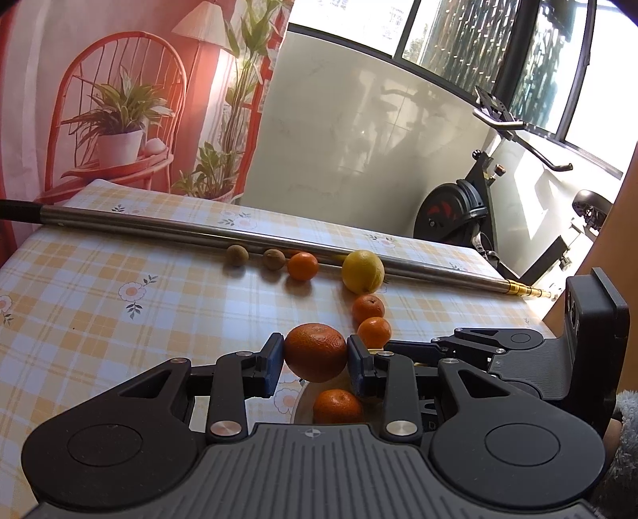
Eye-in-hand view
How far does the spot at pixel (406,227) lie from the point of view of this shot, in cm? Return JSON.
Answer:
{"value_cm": 173.4}
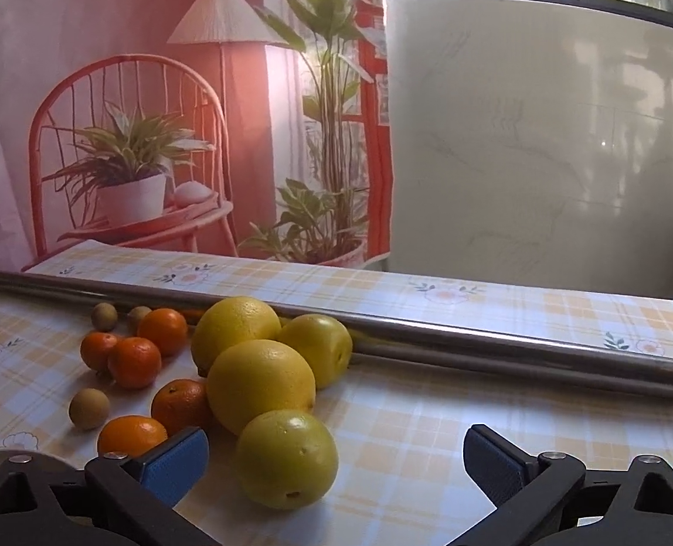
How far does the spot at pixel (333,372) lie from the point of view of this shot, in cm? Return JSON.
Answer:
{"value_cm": 25.9}
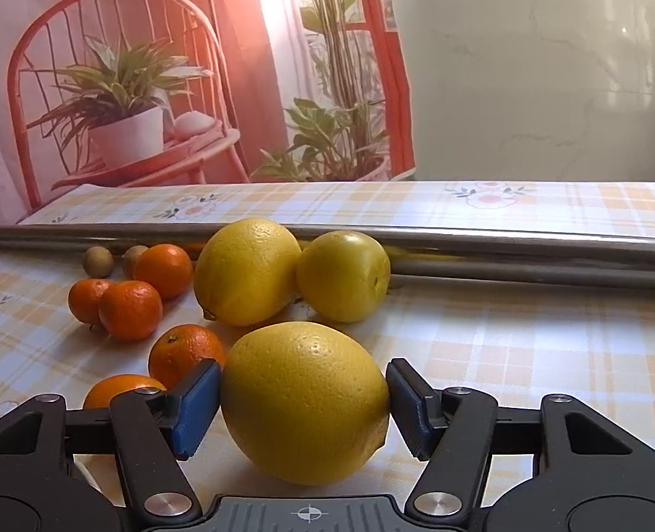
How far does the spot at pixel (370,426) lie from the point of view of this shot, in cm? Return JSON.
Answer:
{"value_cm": 11.9}
